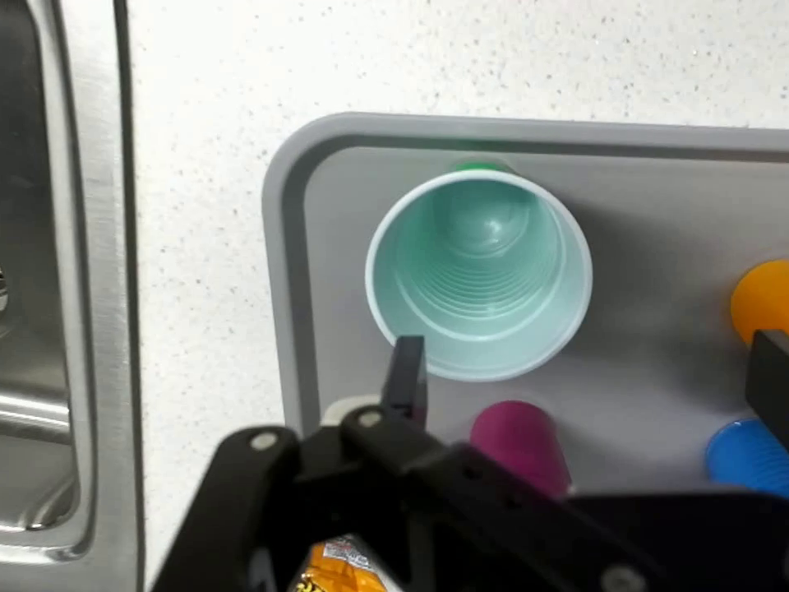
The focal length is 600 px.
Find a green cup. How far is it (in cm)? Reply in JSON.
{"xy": [480, 272], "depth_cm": 34.4}
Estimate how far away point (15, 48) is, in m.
0.443
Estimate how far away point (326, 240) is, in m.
0.364
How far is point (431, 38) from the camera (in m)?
0.320
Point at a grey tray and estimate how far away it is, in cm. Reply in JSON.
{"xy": [658, 188], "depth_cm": 35.1}
